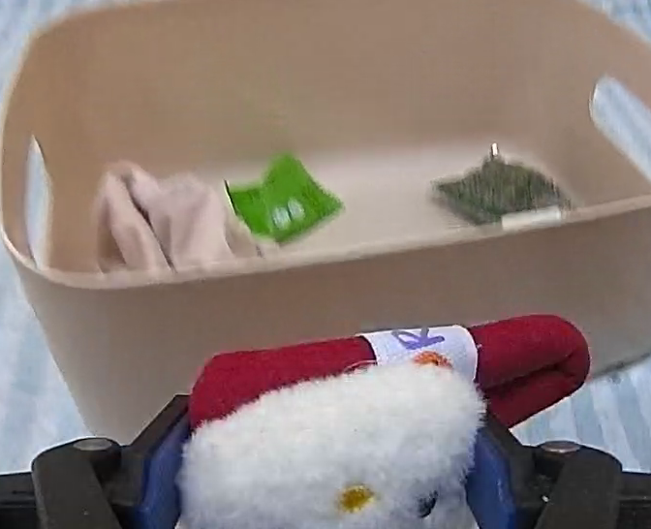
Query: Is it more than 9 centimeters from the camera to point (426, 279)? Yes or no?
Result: Yes.
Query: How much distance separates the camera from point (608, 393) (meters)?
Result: Roughly 0.311 meters.
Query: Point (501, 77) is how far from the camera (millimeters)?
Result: Roughly 409 millimeters.
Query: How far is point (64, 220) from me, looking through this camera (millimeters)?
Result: Roughly 310 millimeters.
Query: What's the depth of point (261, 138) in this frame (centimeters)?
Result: Roughly 39.4 centimeters.
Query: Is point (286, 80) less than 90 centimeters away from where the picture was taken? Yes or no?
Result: Yes.
